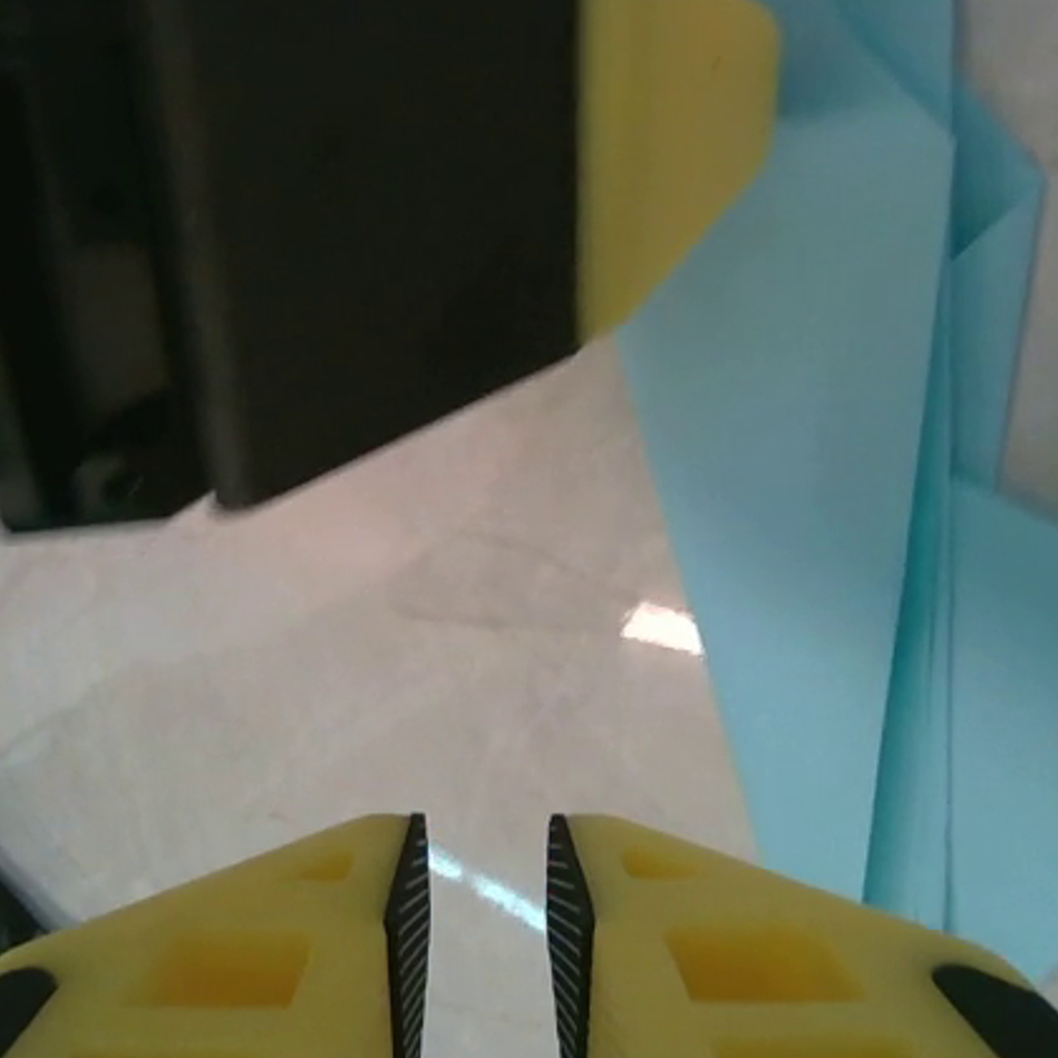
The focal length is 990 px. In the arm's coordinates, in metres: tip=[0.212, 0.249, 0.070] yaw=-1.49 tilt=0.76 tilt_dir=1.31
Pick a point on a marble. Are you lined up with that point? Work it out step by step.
Marble: at (144, 706)
Where the gripper would land if lowered vertically: (774, 670)
Gap right in the image ~ -0.174 m
Gap up in the image ~ -0.058 m
Image right, in the arm's axes = (cos(yaw), sin(yaw)) = (cos(-1.49), sin(-1.49)) = (0.081, -0.997)
Image up, in the arm's axes = (-sin(yaw), cos(yaw)) = (0.997, 0.081)
Move = gap right * image right + gap up * image up = -0.174 * (0.081, -0.997) + (-0.058) * (0.997, 0.081) = (-0.072, 0.169) m
Goal = tip + move = (0.212, 0.249) + (-0.072, 0.169) = (0.140, 0.418) m
Length of the move = sqrt((-0.072)**2 + 0.169**2) = 0.184 m
Lined up (within 0.02 m)? 0.184 >= 0.02, so no
